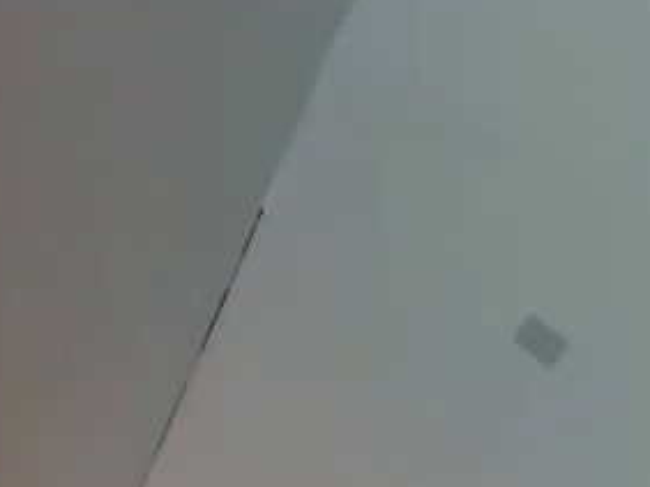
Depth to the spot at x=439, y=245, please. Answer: 87.7 cm.
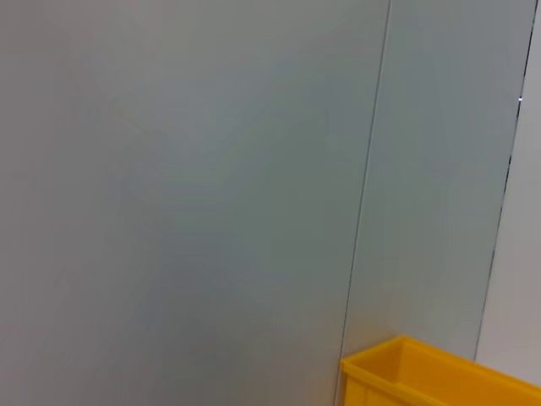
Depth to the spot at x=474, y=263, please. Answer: 81.0 cm.
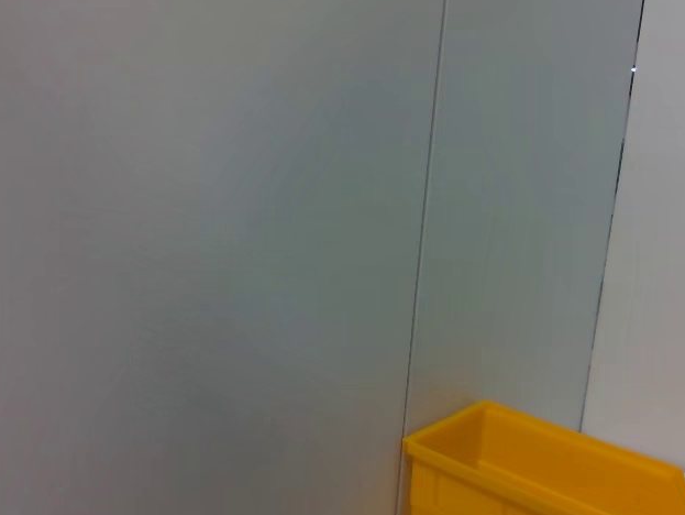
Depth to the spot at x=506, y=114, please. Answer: 61.4 cm.
